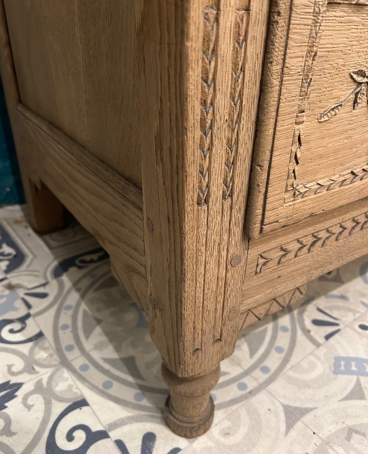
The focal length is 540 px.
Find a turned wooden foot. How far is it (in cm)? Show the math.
Location: (190, 402)
Edge pixels: (186, 437), (193, 376)
Size in pixels = sqrt((193 - 186)^2 + (437 - 376)^2) = 61 px
Physical size ≈ 9.0 cm
Distance = focal length * physical size / size in pixels = 540 * 9.0 / 61 = 79.7 cm
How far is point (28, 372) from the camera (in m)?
0.90
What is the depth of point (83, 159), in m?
0.81
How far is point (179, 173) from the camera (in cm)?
58.9
